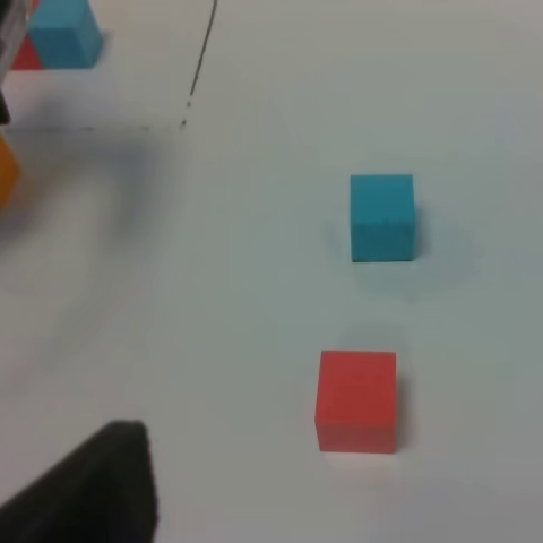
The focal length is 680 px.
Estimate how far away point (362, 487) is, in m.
0.332
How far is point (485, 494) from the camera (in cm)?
32.8
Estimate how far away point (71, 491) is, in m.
0.089
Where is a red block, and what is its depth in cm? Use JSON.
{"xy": [356, 398], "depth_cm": 32.5}
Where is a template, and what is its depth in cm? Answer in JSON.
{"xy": [60, 32], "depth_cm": 51.5}
